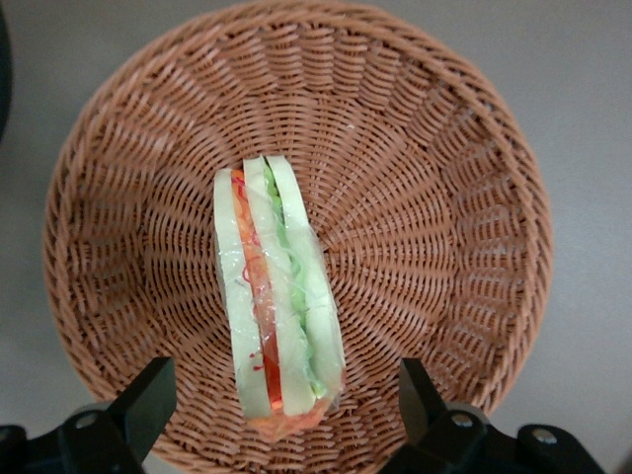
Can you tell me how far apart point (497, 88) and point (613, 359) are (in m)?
0.219

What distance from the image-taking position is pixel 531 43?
25.9cm

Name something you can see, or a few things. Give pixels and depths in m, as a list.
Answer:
- sandwich (278, 296): 0.178 m
- basket (444, 197): 0.258 m

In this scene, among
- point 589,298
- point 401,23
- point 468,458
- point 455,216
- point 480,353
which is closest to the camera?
point 468,458

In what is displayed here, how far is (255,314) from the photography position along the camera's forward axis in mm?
175

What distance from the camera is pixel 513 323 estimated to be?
0.730 ft

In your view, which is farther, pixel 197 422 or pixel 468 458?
pixel 197 422

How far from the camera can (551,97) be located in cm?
26.3

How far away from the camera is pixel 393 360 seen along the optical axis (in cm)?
27.2

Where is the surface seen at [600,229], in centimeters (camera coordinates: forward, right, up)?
(27.4, 20.3, 0.9)

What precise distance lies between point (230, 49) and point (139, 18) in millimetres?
92

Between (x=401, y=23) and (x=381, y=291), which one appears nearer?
(x=401, y=23)

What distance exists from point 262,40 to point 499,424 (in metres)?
0.314

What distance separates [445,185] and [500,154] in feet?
0.151

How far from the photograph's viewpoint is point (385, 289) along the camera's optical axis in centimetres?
26.3

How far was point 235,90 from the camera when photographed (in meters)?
0.241

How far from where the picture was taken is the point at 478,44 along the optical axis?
25.9 centimetres

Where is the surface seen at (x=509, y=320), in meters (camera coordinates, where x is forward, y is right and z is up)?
(0.226, 0.113, -0.046)
